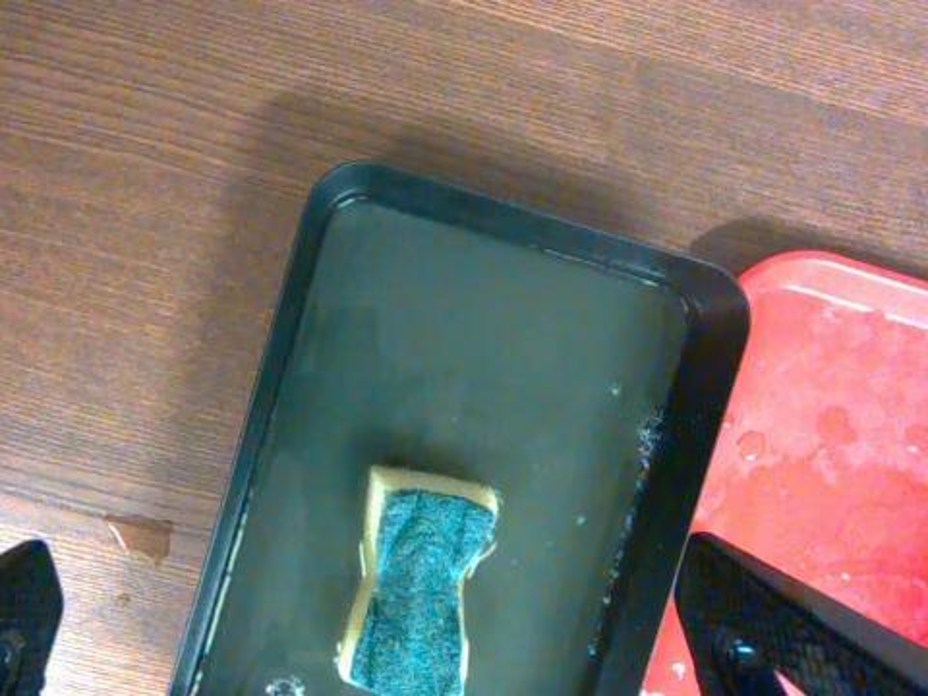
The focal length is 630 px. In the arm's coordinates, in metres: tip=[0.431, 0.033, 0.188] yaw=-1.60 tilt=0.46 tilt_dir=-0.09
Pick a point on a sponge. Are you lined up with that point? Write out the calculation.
Sponge: at (403, 654)
Where the gripper would land: (356, 422)
Offset right in the image ≈ 0.021 m
Offset up in the image ≈ -0.094 m
Image right, in the arm's axes = (cos(yaw), sin(yaw)) = (cos(-1.60), sin(-1.60)) = (-0.029, -1.000)
Image up, in the arm's axes = (-sin(yaw), cos(yaw)) = (1.000, -0.029)
Move = offset right × image right + offset up × image up = 0.021 × (-0.029, -1.000) + (-0.094) × (1.000, -0.029) = (-0.095, -0.018) m
Goal = tip + move = (0.431, 0.033) + (-0.095, -0.018) = (0.336, 0.015) m
Length of the move = √((-0.095)² + (-0.018)²) = 0.097 m
Lined up (within 0.02 m)? 0.097 ≥ 0.02, so no
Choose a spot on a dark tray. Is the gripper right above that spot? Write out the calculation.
Dark tray: at (584, 379)
Where the gripper would land: (356, 422)
Offset right in the image ≈ 0.105 m
Offset up in the image ≈ 0.021 m
Image right, in the arm's axes = (cos(yaw), sin(yaw)) = (cos(-1.60), sin(-1.60)) = (-0.029, -1.000)
Image up, in the arm's axes = (-sin(yaw), cos(yaw)) = (1.000, -0.029)
Move = offset right × image right + offset up × image up = 0.105 × (-0.029, -1.000) + 0.021 × (1.000, -0.029) = (0.018, -0.106) m
Goal = tip + move = (0.431, 0.033) + (0.018, -0.106) = (0.449, -0.073) m
Length of the move = √(0.018² + (-0.106)²) = 0.108 m
Lined up (within 0.02 m)? 0.108 ≥ 0.02, so no
